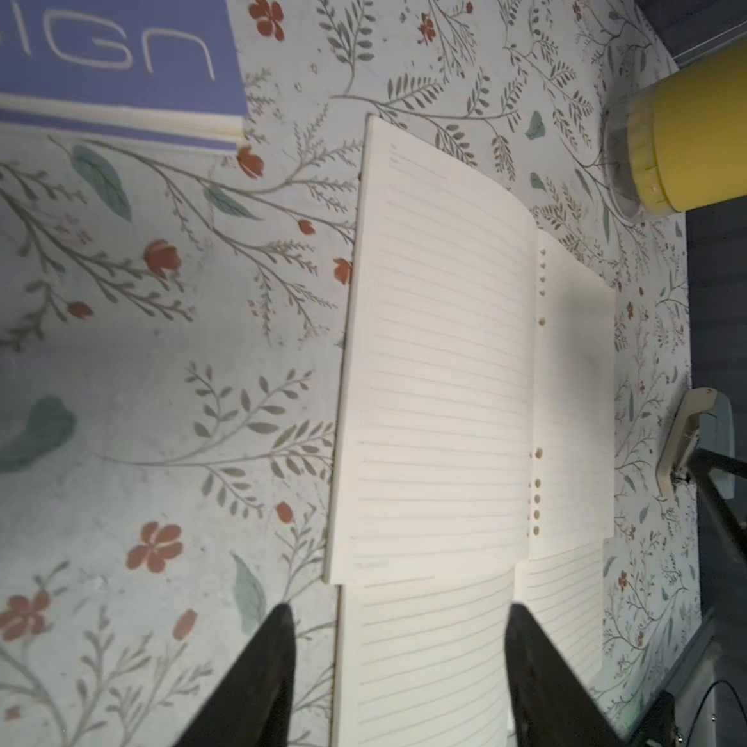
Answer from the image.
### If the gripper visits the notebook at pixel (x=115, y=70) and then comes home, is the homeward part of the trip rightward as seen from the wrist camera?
yes

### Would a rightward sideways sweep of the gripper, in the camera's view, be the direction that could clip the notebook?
no

